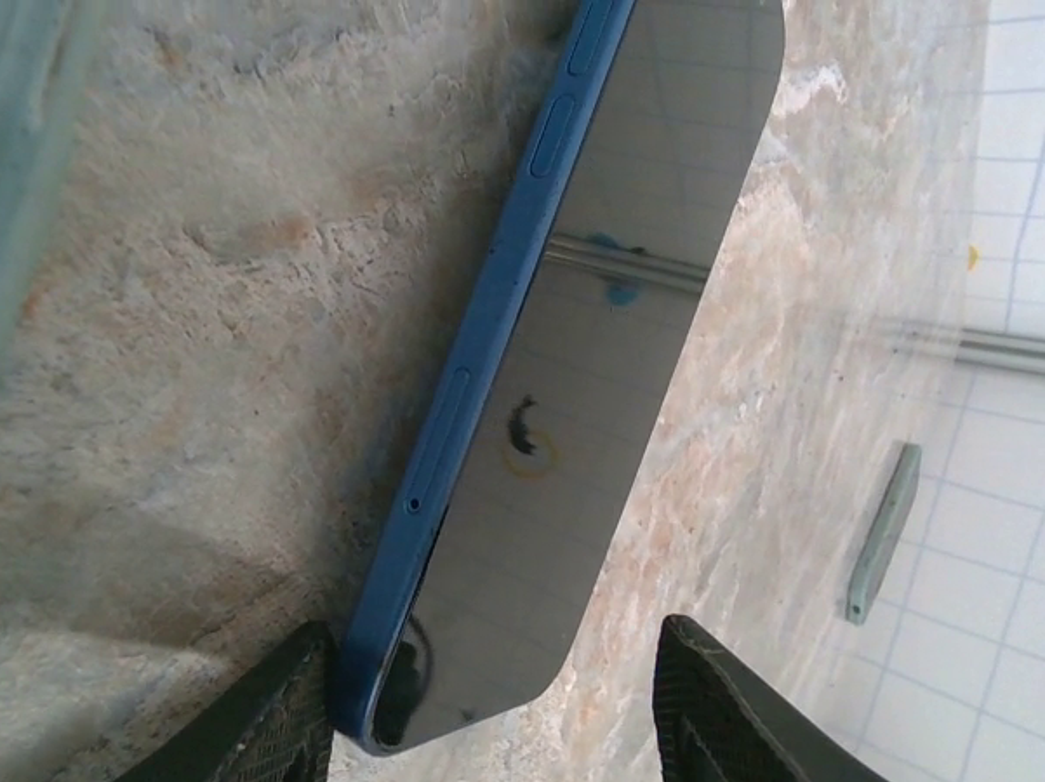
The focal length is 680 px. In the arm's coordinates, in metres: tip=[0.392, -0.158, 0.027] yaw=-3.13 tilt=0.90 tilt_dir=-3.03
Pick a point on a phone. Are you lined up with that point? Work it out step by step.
Phone: at (645, 138)
Spot straight below the gripper: (436, 622)
Gap right in the image ≈ 0.054 m
Gap up in the image ≈ 0.066 m
Image right, in the arm's axes = (cos(yaw), sin(yaw)) = (cos(-3.13), sin(-3.13)) = (-1.000, -0.012)
Image up, in the arm's axes = (-sin(yaw), cos(yaw)) = (0.012, -1.000)
Move = gap right * image right + gap up * image up = 0.054 * (-1.000, -0.012) + 0.066 * (0.012, -1.000) = (-0.053, -0.067) m
Target = tip + move = (0.392, -0.158) + (-0.053, -0.067) = (0.339, -0.225) m
Length of the move = sqrt((-0.053)^2 + (-0.067)^2) = 0.085 m
Lined up (within 0.02 m)? 0.085 >= 0.02, so no
